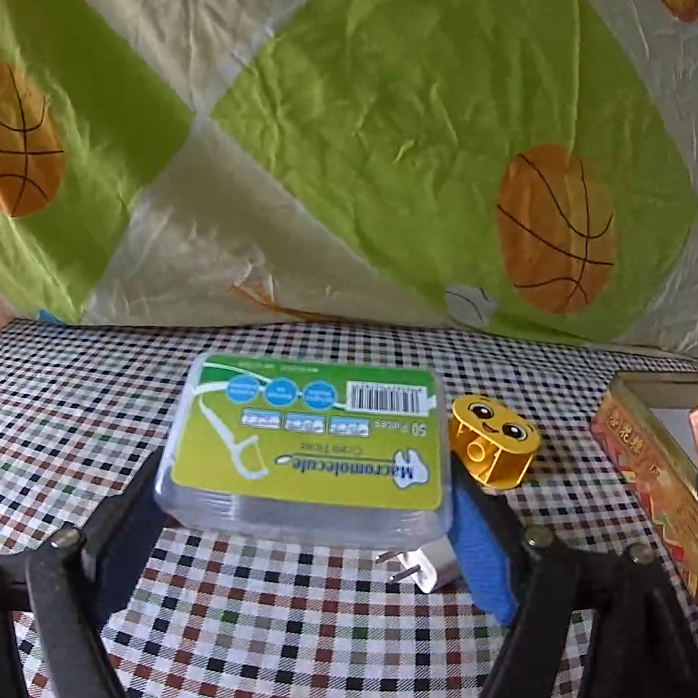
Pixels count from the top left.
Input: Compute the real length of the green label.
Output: 3 inches, roughly.
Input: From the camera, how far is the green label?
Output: I'd estimate 4 inches.
